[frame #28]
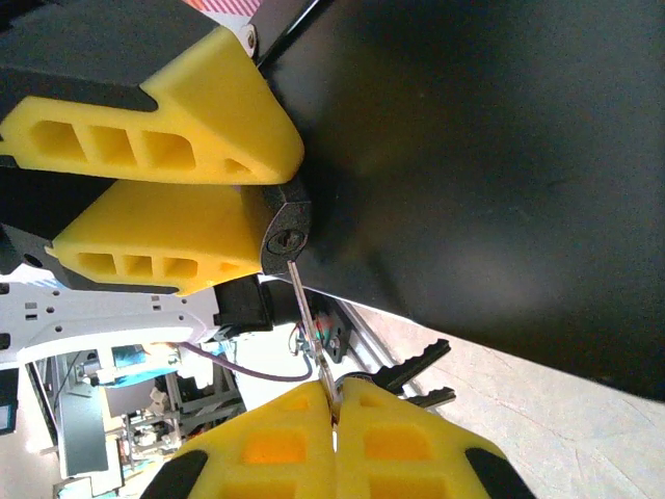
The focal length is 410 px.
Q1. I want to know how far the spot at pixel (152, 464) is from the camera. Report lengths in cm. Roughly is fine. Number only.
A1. 329

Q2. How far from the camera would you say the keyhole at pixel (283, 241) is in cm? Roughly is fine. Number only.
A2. 11

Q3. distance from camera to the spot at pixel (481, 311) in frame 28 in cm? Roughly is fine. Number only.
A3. 7

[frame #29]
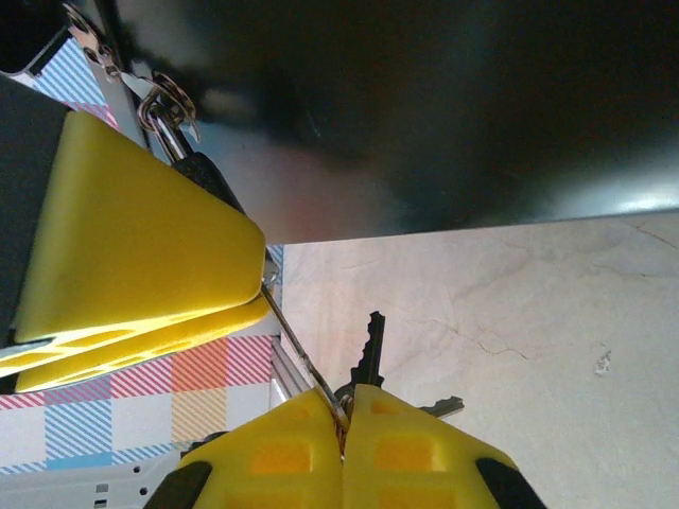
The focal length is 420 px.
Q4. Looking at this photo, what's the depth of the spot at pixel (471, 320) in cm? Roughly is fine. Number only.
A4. 23

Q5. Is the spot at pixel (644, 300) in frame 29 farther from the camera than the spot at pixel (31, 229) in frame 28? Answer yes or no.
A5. Yes

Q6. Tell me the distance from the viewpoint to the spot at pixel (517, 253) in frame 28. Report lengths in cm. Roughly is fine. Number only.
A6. 6

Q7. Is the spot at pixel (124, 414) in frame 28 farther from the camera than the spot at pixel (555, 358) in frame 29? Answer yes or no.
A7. Yes

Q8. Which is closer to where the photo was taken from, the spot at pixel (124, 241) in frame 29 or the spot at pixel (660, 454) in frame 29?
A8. spot at pixel (124, 241) in frame 29

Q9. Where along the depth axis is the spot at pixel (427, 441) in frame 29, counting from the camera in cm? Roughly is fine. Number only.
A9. 7

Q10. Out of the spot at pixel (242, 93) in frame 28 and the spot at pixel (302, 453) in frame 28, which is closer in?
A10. spot at pixel (302, 453) in frame 28

